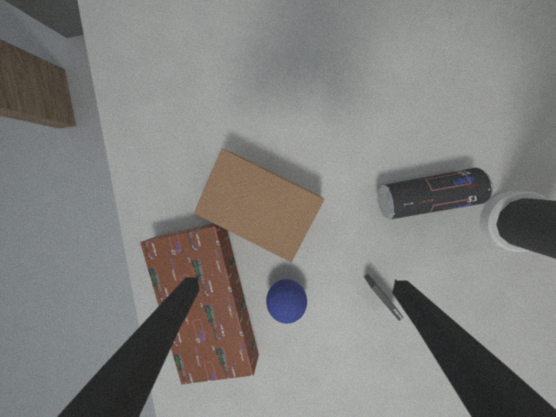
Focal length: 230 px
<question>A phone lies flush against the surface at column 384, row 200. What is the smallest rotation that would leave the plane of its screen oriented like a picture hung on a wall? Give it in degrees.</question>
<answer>1</answer>
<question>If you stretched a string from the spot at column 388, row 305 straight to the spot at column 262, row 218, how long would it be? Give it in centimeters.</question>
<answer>23.1</answer>
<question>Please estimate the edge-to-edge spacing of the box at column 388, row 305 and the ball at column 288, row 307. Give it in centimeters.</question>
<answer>9.8</answer>
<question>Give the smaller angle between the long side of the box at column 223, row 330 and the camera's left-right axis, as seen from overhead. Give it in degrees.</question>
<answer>77</answer>
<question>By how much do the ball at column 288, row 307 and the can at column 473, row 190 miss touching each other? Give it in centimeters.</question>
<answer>16.9</answer>
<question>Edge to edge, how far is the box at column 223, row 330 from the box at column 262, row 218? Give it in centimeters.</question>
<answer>0.8</answer>
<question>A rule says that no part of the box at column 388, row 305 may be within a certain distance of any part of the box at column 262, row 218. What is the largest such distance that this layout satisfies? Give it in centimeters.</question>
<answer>12.5</answer>
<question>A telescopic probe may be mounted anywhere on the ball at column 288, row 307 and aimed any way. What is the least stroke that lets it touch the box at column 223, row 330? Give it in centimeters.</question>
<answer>4.6</answer>
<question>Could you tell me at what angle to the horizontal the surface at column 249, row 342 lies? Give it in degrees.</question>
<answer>88</answer>
